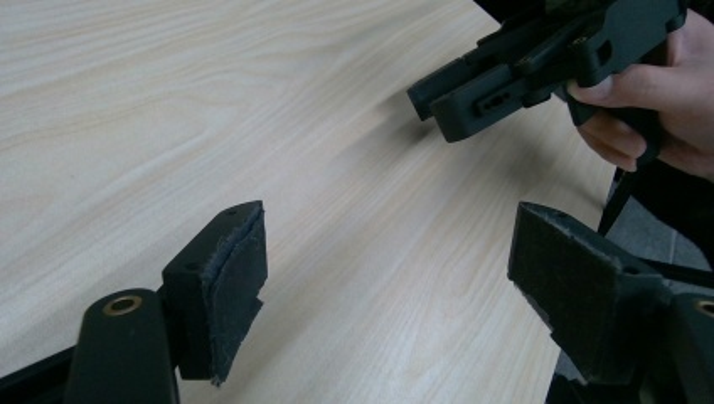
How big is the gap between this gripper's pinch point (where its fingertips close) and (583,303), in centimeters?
5.5

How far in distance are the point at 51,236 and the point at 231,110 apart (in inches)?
4.05

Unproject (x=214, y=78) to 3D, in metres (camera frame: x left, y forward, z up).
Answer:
(0.083, 0.211, 0.072)

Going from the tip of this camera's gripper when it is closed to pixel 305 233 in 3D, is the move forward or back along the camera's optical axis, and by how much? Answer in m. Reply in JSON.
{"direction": "forward", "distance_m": 0.073}

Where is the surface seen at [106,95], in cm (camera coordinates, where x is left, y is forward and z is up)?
(12.5, 18.1, 5.4)

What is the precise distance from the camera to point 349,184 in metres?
0.21

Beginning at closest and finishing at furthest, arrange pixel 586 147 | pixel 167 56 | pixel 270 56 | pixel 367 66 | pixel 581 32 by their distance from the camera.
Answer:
pixel 581 32 < pixel 167 56 < pixel 270 56 < pixel 367 66 < pixel 586 147

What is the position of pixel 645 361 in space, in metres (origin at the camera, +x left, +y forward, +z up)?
(-0.055, 0.069, -0.030)

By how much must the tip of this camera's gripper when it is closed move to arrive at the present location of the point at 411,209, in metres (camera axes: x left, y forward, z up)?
(-0.023, 0.106, 0.003)

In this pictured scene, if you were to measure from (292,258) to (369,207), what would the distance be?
0.06 meters

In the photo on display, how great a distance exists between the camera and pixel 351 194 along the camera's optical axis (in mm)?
209

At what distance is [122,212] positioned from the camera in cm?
15.8

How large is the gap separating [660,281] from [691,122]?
0.19 metres

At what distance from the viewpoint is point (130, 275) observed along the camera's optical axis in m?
0.15

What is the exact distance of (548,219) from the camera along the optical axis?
0.285 ft

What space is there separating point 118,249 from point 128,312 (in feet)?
0.35

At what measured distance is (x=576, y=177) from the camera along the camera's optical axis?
11.93 inches

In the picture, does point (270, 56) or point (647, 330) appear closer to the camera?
point (647, 330)

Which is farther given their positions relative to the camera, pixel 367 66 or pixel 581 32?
pixel 367 66

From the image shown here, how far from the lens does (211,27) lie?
0.751 ft

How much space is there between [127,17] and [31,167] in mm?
107

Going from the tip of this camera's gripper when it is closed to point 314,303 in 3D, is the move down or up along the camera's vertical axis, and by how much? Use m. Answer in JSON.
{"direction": "down", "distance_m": 0.040}

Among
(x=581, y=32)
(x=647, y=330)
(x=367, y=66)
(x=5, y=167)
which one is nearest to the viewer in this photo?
(x=647, y=330)

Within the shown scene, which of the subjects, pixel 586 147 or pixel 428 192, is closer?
pixel 428 192

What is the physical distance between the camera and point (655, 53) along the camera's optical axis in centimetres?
19.7

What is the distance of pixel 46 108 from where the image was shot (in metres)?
0.17
